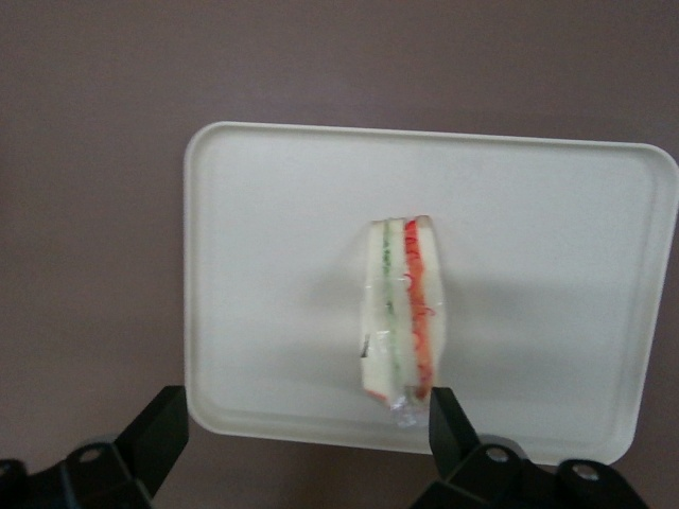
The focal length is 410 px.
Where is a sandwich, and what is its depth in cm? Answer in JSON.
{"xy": [400, 314], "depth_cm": 30.5}
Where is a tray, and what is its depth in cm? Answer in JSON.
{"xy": [265, 265], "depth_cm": 34.0}
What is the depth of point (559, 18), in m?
0.296
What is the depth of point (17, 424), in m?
0.384
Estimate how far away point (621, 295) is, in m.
0.324
